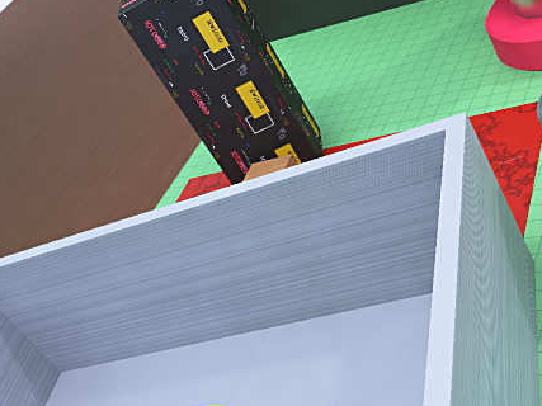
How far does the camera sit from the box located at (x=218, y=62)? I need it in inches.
26.2 in
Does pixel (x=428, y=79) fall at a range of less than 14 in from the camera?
no
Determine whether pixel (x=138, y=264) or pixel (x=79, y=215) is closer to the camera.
pixel (x=138, y=264)
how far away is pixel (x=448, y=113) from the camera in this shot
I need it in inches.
27.4 in
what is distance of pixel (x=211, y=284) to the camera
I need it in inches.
22.8 in
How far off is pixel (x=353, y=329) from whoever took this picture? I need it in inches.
21.7 in
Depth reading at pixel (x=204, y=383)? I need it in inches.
23.0 in
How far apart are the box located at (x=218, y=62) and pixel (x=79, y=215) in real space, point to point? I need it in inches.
80.2 in
